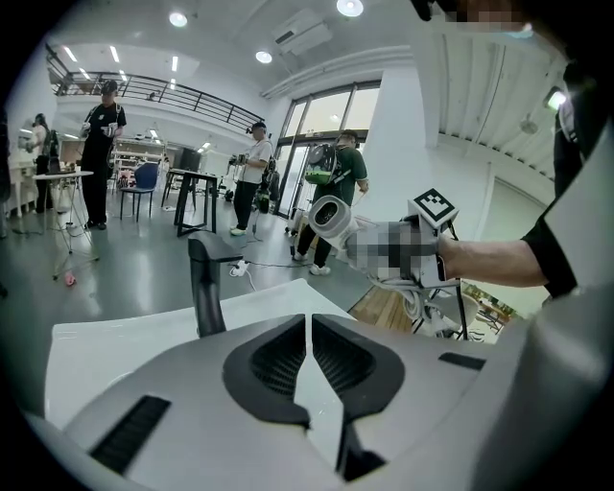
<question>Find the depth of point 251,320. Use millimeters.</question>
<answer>253mm or so.</answer>
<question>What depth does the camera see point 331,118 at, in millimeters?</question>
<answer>About 2973mm from the camera.</answer>
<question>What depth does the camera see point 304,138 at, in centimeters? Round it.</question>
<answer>I'd estimate 341cm.</answer>
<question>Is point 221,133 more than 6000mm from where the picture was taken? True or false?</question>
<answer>False</answer>
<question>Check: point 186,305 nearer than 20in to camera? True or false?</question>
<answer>False</answer>
